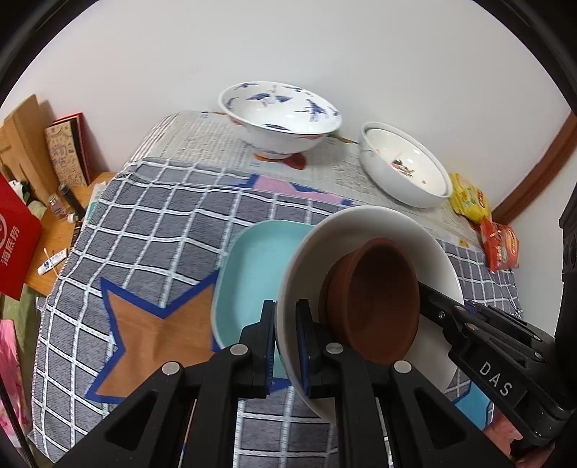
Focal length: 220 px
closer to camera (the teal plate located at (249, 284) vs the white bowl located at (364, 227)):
the white bowl
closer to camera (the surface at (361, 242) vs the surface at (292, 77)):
the surface at (361, 242)
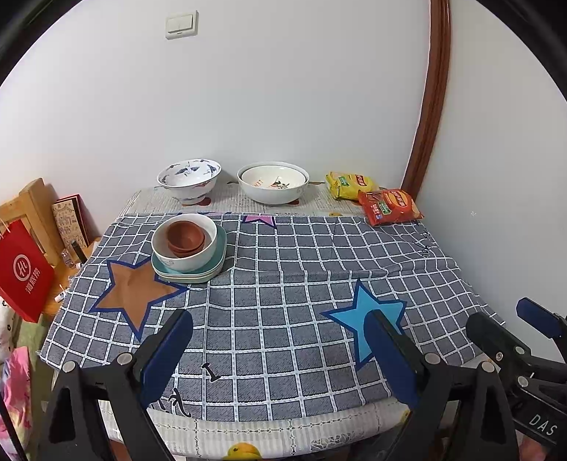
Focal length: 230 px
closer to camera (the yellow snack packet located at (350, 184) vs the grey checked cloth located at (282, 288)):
the grey checked cloth
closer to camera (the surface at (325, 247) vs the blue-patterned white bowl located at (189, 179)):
the surface at (325, 247)
